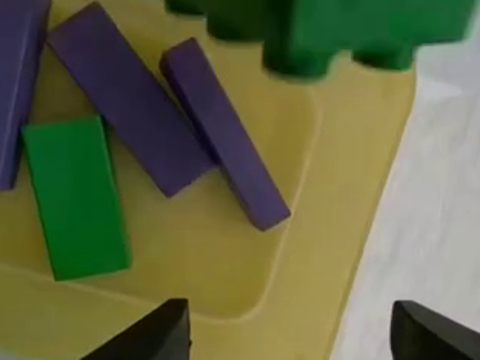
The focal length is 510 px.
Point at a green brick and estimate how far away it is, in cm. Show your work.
Position in the image: (76, 194)
Edge pixels: (60, 121), (93, 276)
Size in the image = √((93 − 60)² + (276 − 121)²) = 158 px
True size ≈ 5.9 cm
Distance = focal length × true size ÷ size in the image = 510 × 5.9 ÷ 158 = 19.0 cm
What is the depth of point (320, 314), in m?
0.17
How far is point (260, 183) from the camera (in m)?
0.19
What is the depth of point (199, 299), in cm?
22.6
